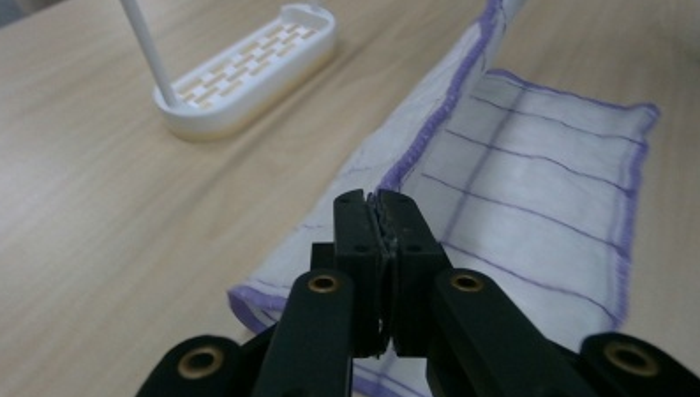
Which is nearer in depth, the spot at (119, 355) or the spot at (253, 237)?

The spot at (119, 355) is in front.

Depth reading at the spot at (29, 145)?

The camera is 26.2 cm from the spot at (29, 145).

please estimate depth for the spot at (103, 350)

The spot at (103, 350) sits about 17.7 cm away.

